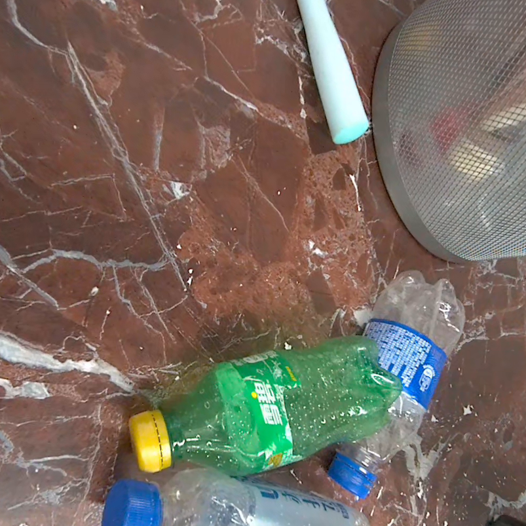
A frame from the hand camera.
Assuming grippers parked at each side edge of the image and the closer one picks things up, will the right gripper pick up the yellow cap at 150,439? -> No.
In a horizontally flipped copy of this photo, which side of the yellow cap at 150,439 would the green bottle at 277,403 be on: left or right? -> Left.
